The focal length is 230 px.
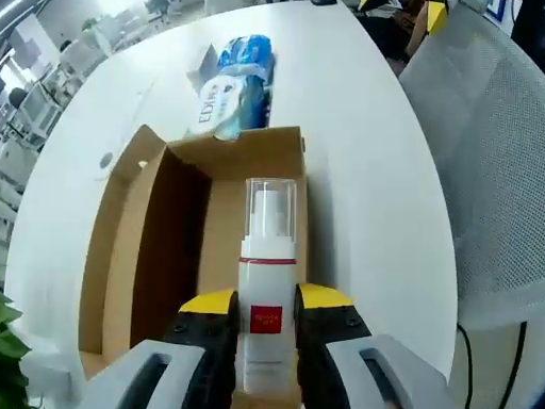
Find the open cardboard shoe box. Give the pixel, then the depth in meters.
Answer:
(165, 262), 0.215 meters

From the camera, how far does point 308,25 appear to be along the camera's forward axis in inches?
18.25

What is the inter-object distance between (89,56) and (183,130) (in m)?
2.76

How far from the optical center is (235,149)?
235 millimetres

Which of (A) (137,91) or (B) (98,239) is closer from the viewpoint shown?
(B) (98,239)

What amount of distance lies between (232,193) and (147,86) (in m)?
0.43

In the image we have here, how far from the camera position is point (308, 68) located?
0.38 m

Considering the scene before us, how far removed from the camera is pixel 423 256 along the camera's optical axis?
0.727ft

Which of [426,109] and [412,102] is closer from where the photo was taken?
[426,109]

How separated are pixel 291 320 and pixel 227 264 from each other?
0.17 metres

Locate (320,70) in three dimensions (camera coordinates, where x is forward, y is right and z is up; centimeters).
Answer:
(37.0, 9.7, 25.3)

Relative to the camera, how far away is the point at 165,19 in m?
2.84

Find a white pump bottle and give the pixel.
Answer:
(266, 299)

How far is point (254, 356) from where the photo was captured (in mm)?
94

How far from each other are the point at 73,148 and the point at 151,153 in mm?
457

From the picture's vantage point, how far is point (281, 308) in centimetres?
9.8

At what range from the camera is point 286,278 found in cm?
10.0

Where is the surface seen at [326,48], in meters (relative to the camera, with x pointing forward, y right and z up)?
(0.402, 0.125, 0.341)

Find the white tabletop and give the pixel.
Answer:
(367, 156)
